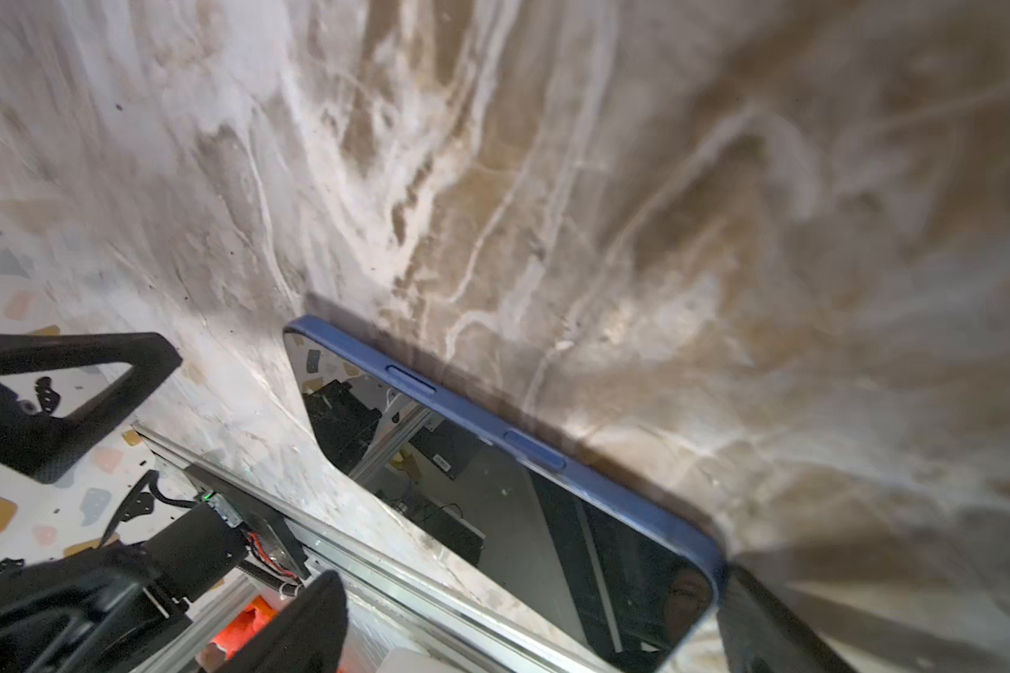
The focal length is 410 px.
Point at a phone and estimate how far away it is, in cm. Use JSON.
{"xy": [604, 561], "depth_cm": 10.8}
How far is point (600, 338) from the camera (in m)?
0.083
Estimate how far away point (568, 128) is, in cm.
6.7
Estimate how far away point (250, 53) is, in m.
0.099
